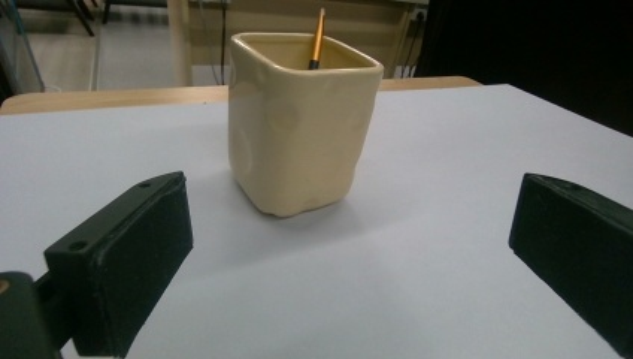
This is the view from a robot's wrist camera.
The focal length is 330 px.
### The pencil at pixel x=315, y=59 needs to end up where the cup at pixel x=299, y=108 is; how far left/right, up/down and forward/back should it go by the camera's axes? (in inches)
0.4 to the left, 2.0 down, 2.5 back

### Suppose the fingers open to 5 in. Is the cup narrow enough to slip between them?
yep

